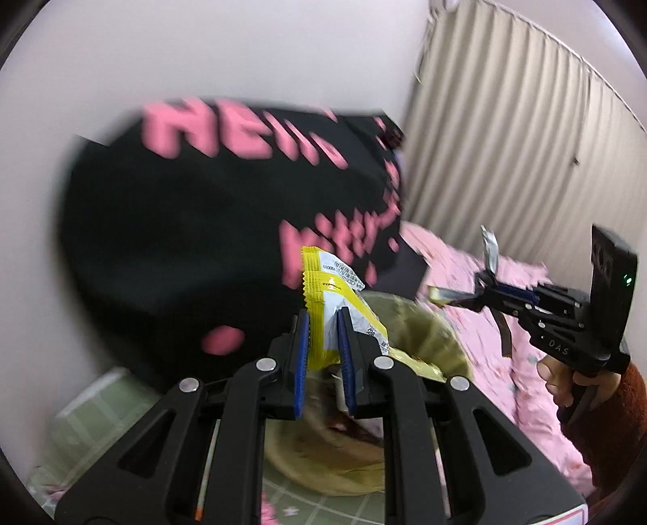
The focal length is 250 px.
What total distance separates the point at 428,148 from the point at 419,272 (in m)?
1.096

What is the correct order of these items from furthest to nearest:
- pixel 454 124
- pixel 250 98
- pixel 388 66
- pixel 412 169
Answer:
pixel 412 169, pixel 454 124, pixel 388 66, pixel 250 98

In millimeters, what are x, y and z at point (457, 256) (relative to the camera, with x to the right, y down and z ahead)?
(853, -15, 1391)

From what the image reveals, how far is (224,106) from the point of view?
0.185m

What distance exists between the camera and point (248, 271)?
20.4 centimetres

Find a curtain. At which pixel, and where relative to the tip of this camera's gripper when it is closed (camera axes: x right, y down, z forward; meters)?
[506,154], offset (1.314, -0.779, 1.151)

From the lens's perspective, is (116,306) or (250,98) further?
(250,98)

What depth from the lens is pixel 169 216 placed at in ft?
0.501

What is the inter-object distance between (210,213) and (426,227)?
6.234 ft

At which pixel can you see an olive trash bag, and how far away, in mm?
(421,335), 299 mm

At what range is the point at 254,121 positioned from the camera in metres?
0.210

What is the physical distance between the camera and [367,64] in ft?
1.705

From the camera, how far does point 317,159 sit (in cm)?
27.7

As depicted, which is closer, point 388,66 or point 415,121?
point 388,66

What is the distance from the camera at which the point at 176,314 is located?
15.8 centimetres

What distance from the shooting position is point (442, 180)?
1.602m

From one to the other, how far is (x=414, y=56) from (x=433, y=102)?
15.66 inches

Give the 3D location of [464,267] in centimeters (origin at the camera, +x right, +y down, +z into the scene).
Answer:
(84.7, 5.3, 129.8)

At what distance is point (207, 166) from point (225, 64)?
0.136 metres
